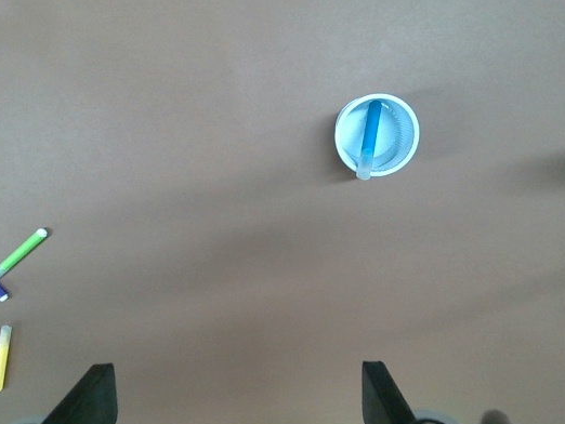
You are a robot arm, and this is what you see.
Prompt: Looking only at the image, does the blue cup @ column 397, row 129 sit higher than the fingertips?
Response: Yes.

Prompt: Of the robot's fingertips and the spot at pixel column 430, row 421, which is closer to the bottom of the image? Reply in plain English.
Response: The spot at pixel column 430, row 421 is nearer the bottom of the image than the robot's fingertips.

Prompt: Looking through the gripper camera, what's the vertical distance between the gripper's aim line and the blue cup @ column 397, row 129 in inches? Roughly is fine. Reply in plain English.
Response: Approximately 5in up.

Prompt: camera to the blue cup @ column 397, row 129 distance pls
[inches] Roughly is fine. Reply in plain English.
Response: Maybe 21in.

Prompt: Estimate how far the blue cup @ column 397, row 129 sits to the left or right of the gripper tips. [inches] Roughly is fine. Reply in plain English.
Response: It's 7in right.

